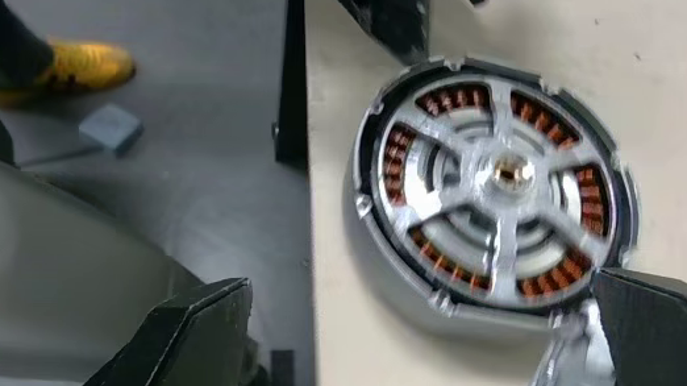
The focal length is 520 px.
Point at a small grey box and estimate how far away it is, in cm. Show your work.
Pixel: (112, 128)
Endpoints: (89, 115), (135, 141)
Apparent span = √((135 - 89)² + (141 - 115)²) = 53 px
True span ≈ 8.8 cm
Depth = focal length · true span / apparent span = 520 · 8.8 / 53 = 86.3 cm
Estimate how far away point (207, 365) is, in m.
0.08
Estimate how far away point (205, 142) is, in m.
0.90
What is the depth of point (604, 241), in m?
0.16
